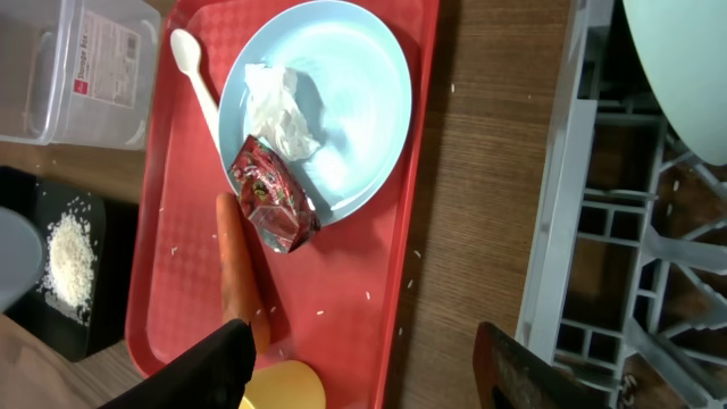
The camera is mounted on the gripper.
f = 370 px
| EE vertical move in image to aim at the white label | up |
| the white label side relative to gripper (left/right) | left |
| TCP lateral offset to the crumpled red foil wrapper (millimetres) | left 73 |
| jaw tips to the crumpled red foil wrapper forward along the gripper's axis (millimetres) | 201 |
